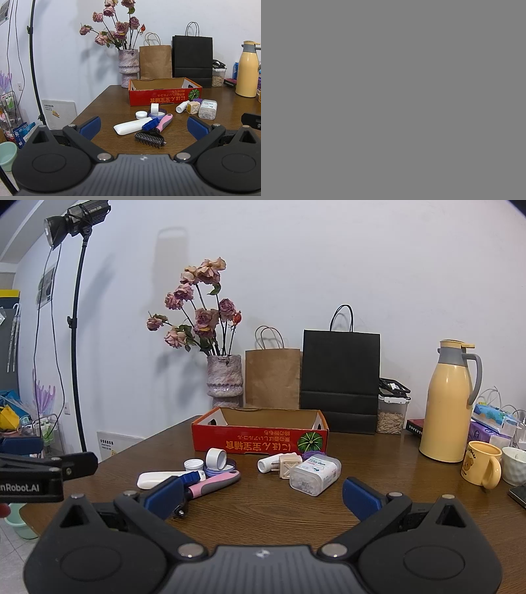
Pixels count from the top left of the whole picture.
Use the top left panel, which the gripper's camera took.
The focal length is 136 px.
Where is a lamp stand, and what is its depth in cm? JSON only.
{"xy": [31, 49], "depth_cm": 59.9}
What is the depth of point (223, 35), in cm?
84.9
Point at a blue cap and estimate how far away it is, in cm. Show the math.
Location: (150, 124)
Endpoints: (142, 130), (159, 119)
Size in pixels = √((159 − 142)² + (130 − 119)²) = 20 px
Physical size ≈ 5.7 cm
Distance = focal length × physical size / size in pixels = 136 × 5.7 / 20 = 38.8 cm
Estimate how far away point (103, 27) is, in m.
0.88
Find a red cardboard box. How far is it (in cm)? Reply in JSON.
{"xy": [163, 99], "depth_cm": 58.1}
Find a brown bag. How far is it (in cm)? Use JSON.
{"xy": [155, 61], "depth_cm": 86.0}
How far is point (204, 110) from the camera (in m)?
0.44
